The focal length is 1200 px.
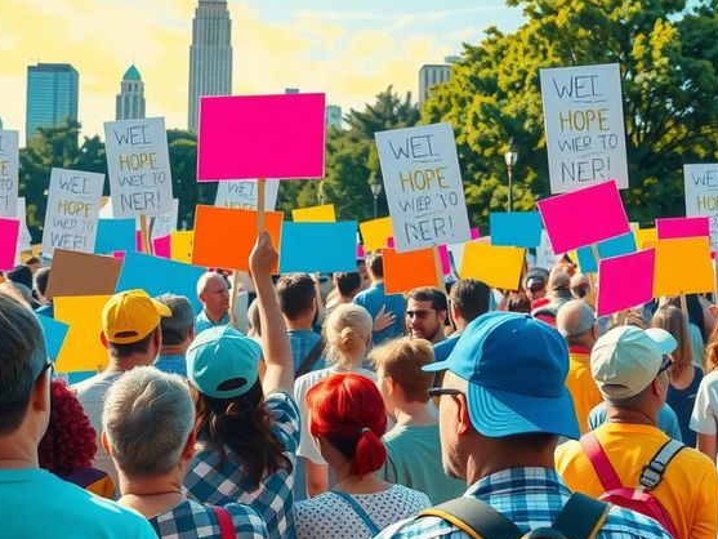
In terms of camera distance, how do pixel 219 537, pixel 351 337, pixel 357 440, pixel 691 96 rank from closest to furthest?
pixel 219 537 < pixel 357 440 < pixel 351 337 < pixel 691 96

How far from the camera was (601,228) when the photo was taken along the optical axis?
998 cm

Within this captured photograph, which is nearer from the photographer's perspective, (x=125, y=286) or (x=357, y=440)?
(x=357, y=440)

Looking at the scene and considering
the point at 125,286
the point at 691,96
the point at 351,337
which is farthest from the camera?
the point at 691,96

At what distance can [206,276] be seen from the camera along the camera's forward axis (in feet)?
28.6

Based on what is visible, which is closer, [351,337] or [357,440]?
[357,440]

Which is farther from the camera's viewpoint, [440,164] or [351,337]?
[440,164]

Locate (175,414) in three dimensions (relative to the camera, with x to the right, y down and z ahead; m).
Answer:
(-0.47, 0.38, 3.17)

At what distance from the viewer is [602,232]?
9982 millimetres

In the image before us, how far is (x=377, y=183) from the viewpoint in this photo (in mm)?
55561

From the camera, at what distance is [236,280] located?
727cm

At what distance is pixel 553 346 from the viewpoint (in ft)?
8.23

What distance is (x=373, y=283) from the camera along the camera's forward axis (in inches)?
474

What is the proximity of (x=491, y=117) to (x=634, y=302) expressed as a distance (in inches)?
1444

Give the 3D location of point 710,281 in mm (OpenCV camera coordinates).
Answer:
(2686, 95, 9004)

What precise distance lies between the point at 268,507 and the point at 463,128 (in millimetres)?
44604

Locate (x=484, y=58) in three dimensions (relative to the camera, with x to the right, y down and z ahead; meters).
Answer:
(5.41, -9.14, 51.70)

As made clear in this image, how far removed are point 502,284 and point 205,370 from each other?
8265 mm

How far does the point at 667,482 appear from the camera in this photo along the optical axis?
147 inches

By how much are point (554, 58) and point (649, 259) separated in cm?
3664

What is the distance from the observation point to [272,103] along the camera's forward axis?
7.49m

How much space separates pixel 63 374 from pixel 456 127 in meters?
43.5

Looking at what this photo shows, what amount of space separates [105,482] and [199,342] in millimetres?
508
